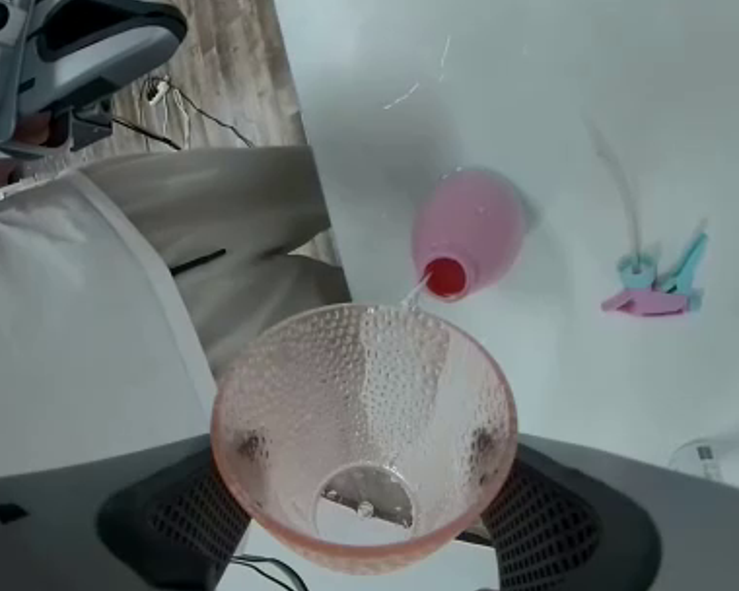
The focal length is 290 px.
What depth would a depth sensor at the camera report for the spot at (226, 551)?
65 mm
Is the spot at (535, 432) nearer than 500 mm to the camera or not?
yes
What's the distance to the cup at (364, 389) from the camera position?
103 mm
